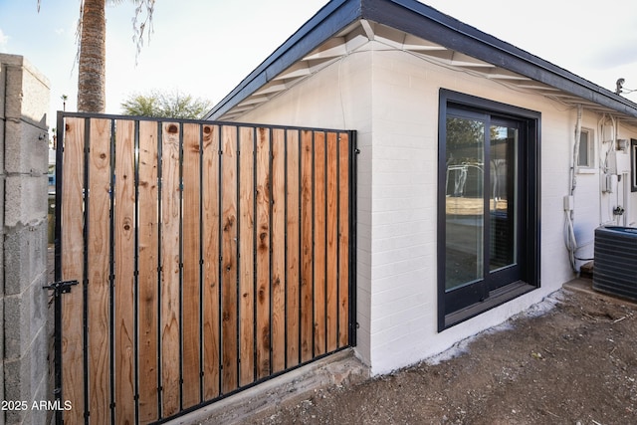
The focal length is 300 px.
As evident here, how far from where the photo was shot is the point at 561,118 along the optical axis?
402cm

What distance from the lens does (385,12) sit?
1741mm

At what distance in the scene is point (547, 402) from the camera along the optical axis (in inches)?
84.6

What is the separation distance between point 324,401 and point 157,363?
1148 millimetres

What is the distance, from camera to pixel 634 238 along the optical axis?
3.64 m

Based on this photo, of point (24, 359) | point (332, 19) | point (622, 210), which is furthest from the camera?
point (622, 210)

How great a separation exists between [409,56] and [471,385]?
267 centimetres

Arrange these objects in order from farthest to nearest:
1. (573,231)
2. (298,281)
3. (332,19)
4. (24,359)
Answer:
(573,231) → (298,281) → (332,19) → (24,359)

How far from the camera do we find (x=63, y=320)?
5.14 ft

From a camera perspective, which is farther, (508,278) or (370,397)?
(508,278)

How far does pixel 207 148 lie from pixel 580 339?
3.88 metres

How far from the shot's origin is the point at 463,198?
3035 mm

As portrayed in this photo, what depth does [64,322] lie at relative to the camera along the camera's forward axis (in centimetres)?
157

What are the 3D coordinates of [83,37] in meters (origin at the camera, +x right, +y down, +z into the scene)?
(-4.36, -3.25, 5.52)

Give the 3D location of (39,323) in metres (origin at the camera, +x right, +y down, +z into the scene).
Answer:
(-1.36, 0.54, 1.46)

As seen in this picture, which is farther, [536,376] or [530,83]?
[530,83]

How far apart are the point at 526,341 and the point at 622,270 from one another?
2061mm

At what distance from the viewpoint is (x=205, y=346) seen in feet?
6.29

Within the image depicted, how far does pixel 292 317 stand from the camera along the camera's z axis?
2.23 meters

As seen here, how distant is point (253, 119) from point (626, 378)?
216 inches

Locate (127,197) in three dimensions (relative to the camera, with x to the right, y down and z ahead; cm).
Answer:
(-108, -8, 169)

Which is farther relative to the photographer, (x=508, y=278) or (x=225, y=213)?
(x=508, y=278)

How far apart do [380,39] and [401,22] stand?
43 cm
